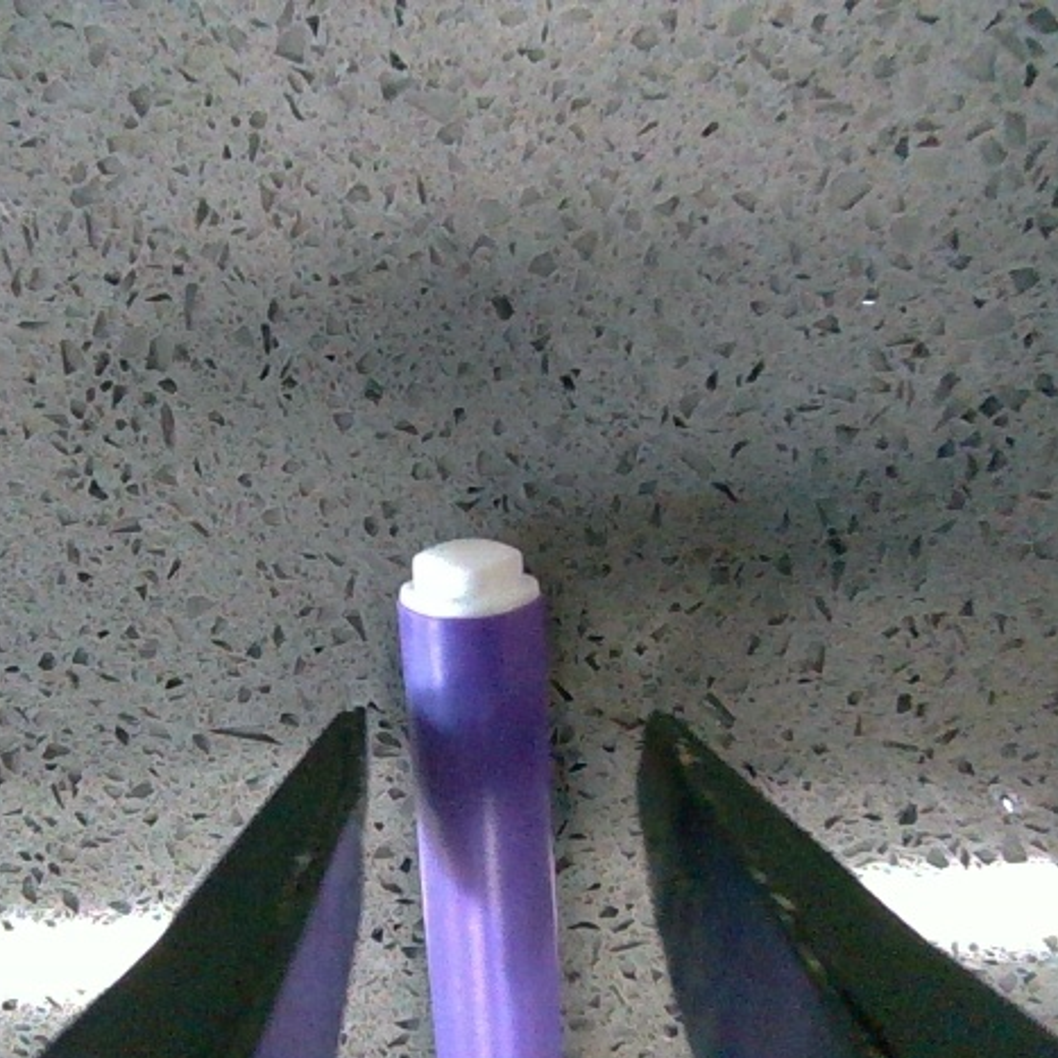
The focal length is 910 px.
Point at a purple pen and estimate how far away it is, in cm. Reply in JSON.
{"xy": [472, 612], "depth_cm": 9.2}
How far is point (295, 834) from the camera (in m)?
0.077
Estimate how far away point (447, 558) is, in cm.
9.5
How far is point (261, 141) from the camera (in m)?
0.096
